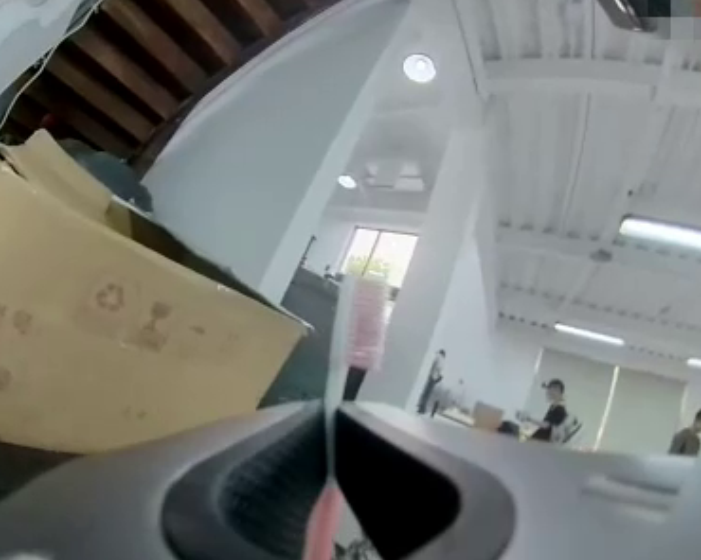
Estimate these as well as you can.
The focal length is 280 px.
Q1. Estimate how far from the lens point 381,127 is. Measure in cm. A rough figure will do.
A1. 312 centimeters

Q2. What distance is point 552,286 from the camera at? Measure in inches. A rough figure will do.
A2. 152 inches

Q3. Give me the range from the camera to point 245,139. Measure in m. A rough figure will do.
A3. 1.15 meters

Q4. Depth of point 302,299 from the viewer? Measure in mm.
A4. 1039 millimeters

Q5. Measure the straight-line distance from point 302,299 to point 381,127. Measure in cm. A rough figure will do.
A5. 286 centimeters

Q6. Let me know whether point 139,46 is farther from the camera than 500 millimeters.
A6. Yep

